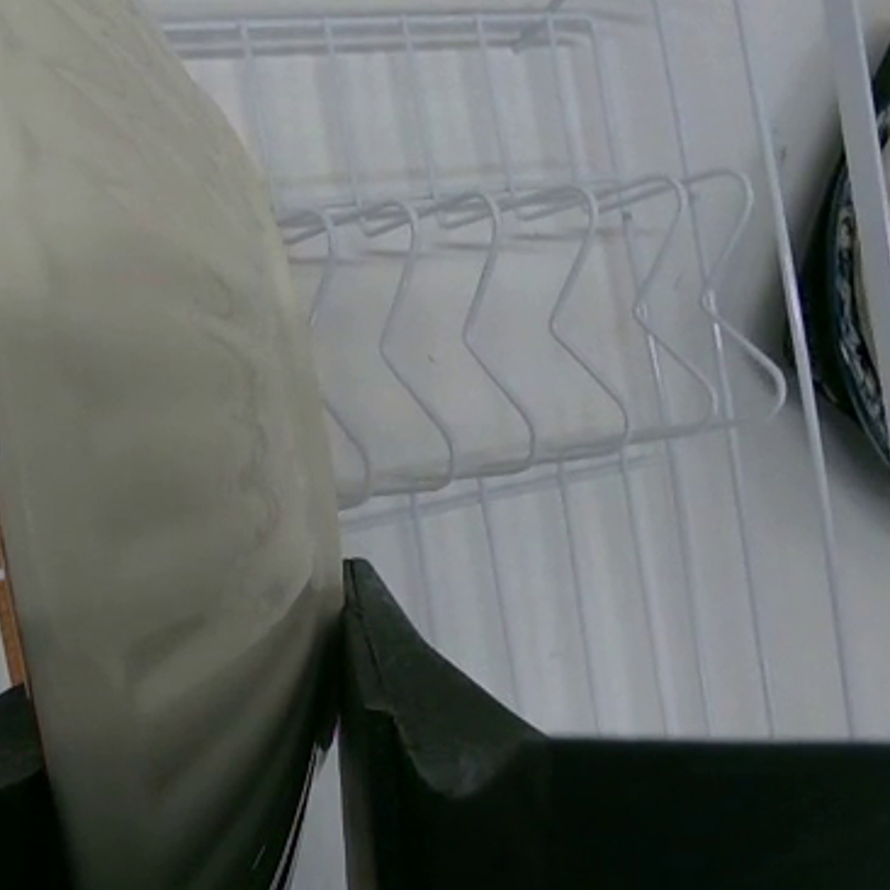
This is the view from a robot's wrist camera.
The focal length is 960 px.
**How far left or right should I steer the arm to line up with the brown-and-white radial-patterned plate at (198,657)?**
My estimate is 0.004 m to the left.

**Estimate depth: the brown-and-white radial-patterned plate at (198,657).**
Approximately 0.090 m.

